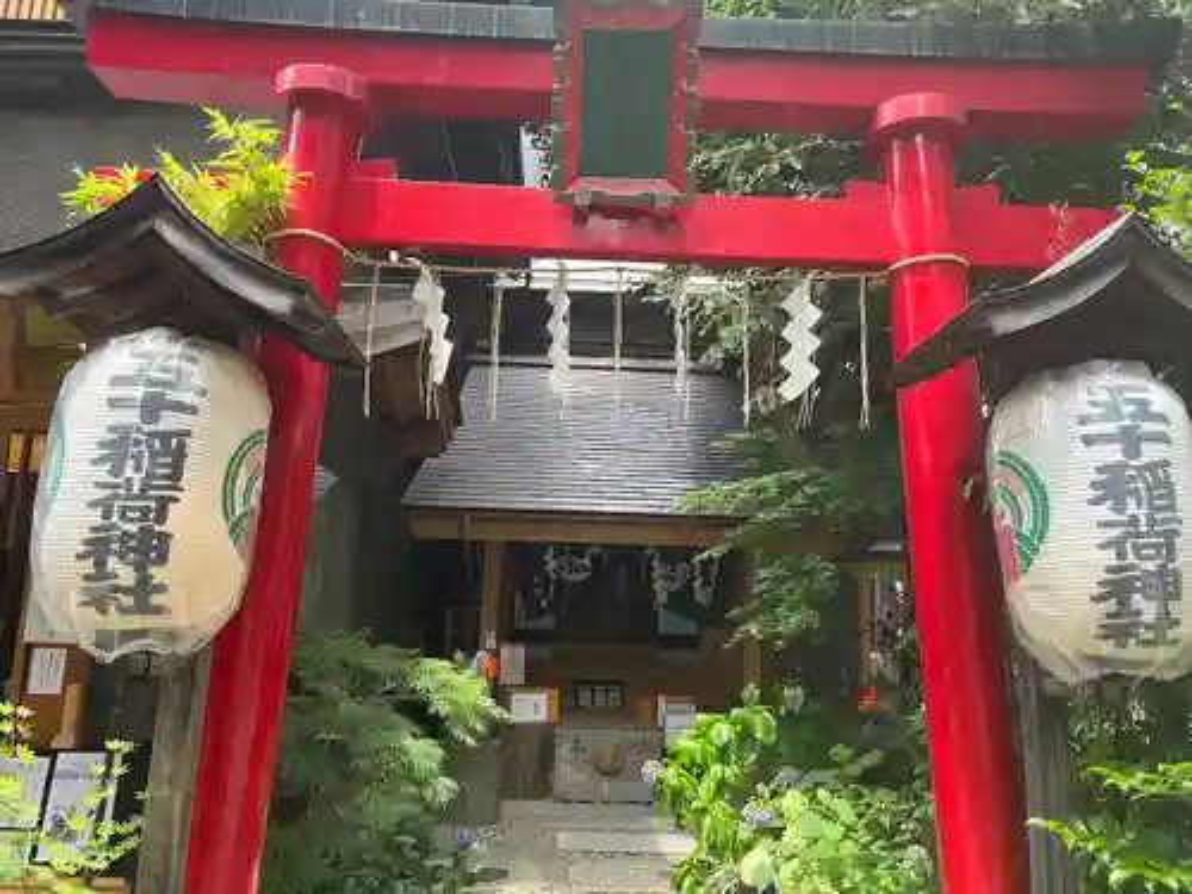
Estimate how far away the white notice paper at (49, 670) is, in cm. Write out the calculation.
Edges: (46, 646), (46, 695)
Physical span ≈ 28.6 cm
Span in pixels = 695 - 646 = 49 px
Focal length ≈ 1030 px
Distance from the camera = focal length · physical span / span in pixels = 1030 · 28.6 / 49 = 601.2 cm
